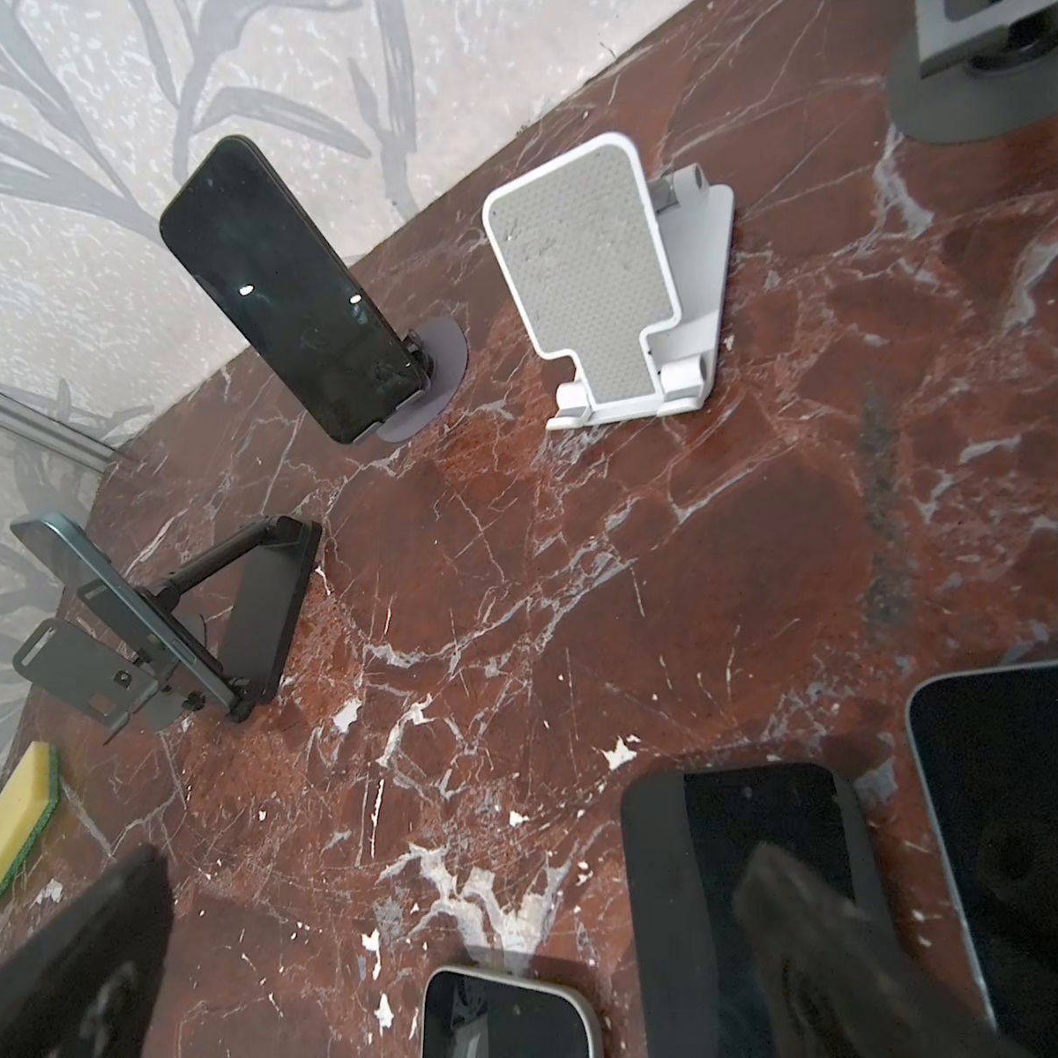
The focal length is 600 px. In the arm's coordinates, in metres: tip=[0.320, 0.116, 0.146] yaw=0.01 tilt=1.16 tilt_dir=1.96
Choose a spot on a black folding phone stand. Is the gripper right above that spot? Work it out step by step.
Black folding phone stand: at (109, 674)
Where the gripper would land: (719, 895)
Gap right in the image ≈ -0.361 m
Gap up in the image ≈ 0.134 m
Image right, in the arm's axes = (cos(yaw), sin(yaw)) = (cos(0.01), sin(0.01)) = (1.000, 0.010)
Image up, in the arm's axes = (-sin(yaw), cos(yaw)) = (-0.010, 1.000)
Move = gap right * image right + gap up * image up = -0.361 * (1.000, 0.010) + 0.134 * (-0.010, 1.000) = (-0.362, 0.130) m
Goal = tip + move = (0.320, 0.116) + (-0.362, 0.130) = (-0.042, 0.246) m
Length of the move = sqrt((-0.362)^2 + 0.130^2) = 0.385 m
Lined up (within 0.02 m)? 0.385 >= 0.02, so no
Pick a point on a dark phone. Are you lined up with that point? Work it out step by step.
Dark phone: at (238, 229)
Where the gripper would land: (719, 895)
Gap right in the image ≈ -0.126 m
Gap up in the image ≈ 0.275 m
Image right, in the arm's axes = (cos(yaw), sin(yaw)) = (cos(0.01), sin(0.01)) = (1.000, 0.010)
Image up, in the arm's axes = (-sin(yaw), cos(yaw)) = (-0.010, 1.000)
Move = gap right * image right + gap up * image up = -0.126 * (1.000, 0.010) + 0.275 * (-0.010, 1.000) = (-0.129, 0.274) m
Goal = tip + move = (0.320, 0.116) + (-0.129, 0.274) = (0.191, 0.390) m
Length of the move = sqrt((-0.129)^2 + 0.274^2) = 0.303 m
Lined up (within 0.02 m)? 0.303 >= 0.02, so no
